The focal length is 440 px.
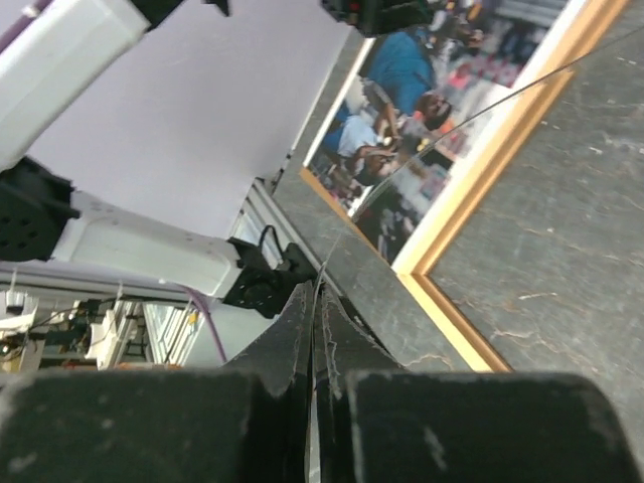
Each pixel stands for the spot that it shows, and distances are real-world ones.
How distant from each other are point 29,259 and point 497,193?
1.470ft

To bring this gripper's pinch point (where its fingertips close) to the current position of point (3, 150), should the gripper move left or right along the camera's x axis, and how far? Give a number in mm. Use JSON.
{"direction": "left", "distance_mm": 259}

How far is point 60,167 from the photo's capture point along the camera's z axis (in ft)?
2.266

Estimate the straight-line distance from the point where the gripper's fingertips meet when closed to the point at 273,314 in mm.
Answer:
441

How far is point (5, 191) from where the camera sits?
1.173 feet

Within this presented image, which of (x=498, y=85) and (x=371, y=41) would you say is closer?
(x=498, y=85)

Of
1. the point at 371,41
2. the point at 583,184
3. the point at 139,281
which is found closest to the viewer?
the point at 583,184

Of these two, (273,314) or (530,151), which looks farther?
(273,314)

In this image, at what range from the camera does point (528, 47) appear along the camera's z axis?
42.8 cm

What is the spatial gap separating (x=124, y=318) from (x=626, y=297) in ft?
4.333

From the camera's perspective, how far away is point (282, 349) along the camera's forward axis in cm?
8.7

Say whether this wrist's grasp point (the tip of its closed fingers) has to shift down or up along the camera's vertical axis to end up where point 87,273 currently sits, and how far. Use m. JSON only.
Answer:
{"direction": "down", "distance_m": 0.042}

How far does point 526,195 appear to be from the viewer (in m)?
0.407

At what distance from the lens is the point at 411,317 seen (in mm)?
491

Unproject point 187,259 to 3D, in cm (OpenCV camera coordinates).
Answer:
(-15.1, 2.0, 48.9)

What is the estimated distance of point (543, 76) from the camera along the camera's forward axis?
0.409 metres

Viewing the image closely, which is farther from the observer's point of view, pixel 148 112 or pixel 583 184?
pixel 148 112

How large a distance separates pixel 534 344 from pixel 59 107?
1.474ft

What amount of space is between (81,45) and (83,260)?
20.3cm

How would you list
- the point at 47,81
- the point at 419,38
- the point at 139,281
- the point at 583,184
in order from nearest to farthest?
the point at 47,81 < the point at 583,184 < the point at 419,38 < the point at 139,281

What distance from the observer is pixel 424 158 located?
51.2 cm

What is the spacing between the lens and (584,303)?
0.352 m

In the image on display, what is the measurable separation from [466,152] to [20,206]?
1.406ft

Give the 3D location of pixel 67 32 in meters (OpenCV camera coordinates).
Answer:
(-0.194, -0.160, 0.329)

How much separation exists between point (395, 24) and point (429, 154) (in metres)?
0.153

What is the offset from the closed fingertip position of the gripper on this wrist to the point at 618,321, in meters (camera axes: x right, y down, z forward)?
(0.229, 0.044, 0.181)

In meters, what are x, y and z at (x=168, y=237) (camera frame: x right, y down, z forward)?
(-0.169, -0.004, 0.478)
